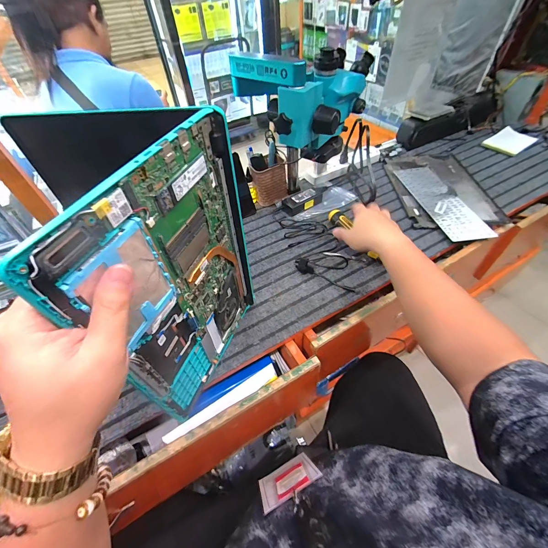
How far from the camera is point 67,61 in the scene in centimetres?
79.1

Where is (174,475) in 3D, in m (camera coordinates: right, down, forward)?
(-0.190, 0.383, 0.521)

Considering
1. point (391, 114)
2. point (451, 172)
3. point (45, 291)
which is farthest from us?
point (391, 114)

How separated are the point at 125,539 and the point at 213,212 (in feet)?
1.862

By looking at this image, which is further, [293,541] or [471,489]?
[293,541]

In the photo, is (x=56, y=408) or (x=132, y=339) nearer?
(x=56, y=408)

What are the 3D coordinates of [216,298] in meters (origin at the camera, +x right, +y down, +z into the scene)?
(-0.084, 0.035, 0.396)

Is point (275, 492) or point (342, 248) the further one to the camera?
point (342, 248)

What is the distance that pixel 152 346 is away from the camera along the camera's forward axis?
11.37 inches

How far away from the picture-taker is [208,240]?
1.112ft

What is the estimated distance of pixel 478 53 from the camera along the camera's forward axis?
1.209 m

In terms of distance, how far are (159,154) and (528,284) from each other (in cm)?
157.6

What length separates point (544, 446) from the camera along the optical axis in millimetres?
243

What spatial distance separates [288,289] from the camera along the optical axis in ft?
1.869

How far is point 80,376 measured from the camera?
0.178m

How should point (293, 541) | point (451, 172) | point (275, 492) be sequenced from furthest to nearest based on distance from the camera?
point (451, 172)
point (275, 492)
point (293, 541)

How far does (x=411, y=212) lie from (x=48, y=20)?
3.711 feet

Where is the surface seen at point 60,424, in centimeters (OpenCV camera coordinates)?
(-13.7, 9.6, 17.5)

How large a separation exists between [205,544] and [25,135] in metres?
0.727

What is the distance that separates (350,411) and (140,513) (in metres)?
0.458

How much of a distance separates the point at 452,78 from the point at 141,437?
1.704 meters

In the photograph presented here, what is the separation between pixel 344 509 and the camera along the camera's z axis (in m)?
0.309

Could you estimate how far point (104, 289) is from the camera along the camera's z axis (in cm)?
19.3
